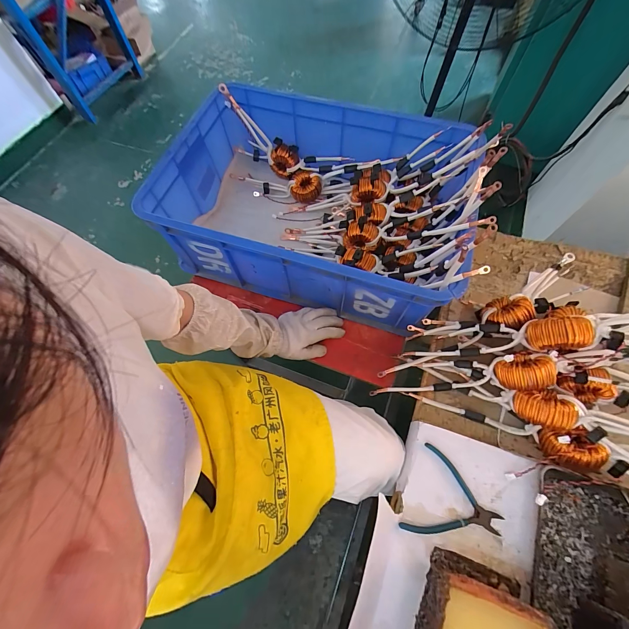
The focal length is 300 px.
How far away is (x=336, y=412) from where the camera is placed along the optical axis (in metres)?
0.499

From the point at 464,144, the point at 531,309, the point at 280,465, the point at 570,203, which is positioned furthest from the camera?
the point at 570,203

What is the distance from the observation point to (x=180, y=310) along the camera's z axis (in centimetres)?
39.1

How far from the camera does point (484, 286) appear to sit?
0.646 m

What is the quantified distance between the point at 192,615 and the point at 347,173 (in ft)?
4.954

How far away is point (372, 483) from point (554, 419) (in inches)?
11.45

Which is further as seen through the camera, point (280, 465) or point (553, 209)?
point (553, 209)

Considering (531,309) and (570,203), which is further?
(570,203)

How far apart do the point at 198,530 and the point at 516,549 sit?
17.98 inches

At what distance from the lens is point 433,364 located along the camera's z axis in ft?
1.822

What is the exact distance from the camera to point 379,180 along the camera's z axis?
0.666m

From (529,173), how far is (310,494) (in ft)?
5.994

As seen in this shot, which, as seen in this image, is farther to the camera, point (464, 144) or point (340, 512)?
point (340, 512)

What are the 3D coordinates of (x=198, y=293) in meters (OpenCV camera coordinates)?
(-0.174, -0.031, 0.449)

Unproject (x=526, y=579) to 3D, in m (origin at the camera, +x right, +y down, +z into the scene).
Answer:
(0.297, 0.371, 0.417)

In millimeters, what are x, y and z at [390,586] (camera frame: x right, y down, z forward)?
(107, 384, 421)

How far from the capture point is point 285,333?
606 millimetres

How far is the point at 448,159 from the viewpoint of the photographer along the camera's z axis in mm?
651

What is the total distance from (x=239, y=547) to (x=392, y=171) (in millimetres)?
792

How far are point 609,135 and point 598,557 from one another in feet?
4.477

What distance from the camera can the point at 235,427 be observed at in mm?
447

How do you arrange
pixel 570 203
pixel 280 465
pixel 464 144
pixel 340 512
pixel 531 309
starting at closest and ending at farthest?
pixel 280 465, pixel 531 309, pixel 464 144, pixel 340 512, pixel 570 203

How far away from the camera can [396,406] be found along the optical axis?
1002mm
